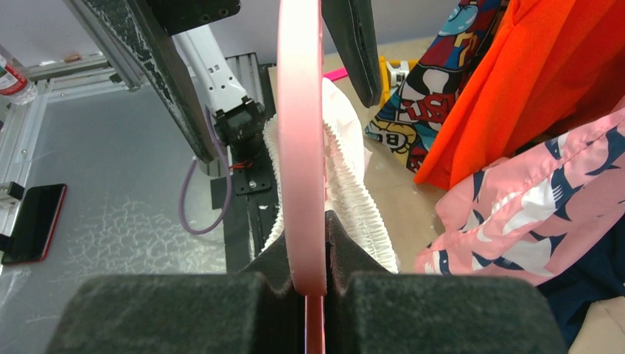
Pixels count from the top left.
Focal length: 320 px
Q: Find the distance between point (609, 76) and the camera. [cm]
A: Approximately 44.1 cm
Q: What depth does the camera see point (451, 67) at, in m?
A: Approximately 0.433 m
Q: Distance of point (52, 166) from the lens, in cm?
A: Approximately 66.5 cm
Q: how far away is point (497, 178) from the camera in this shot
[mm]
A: Approximately 356 mm
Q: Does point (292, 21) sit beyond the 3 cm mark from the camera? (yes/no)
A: Yes
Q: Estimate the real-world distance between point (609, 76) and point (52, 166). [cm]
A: Approximately 99.7 cm
